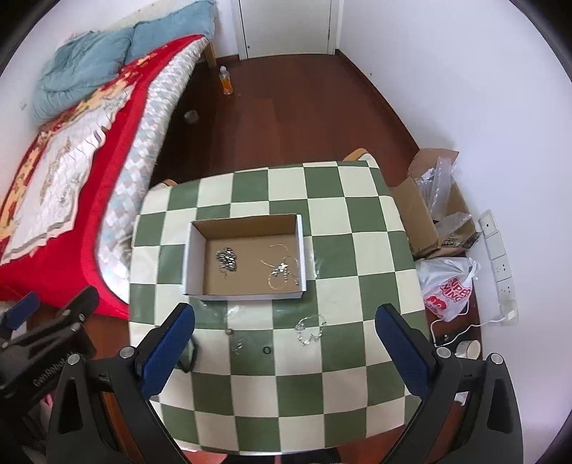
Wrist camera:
| point (451, 116) range from camera | 63.3cm |
| deeper of point (321, 126) and point (247, 271) | Point (321, 126) |
| proximity winner point (364, 381) vs point (239, 205) | Point (364, 381) |
| true distance point (449, 279) to point (239, 205) | 72.5cm |
| distance from point (321, 126) to point (367, 314) | 111.7cm |
| point (451, 116) / point (364, 381) distance | 104.1cm |
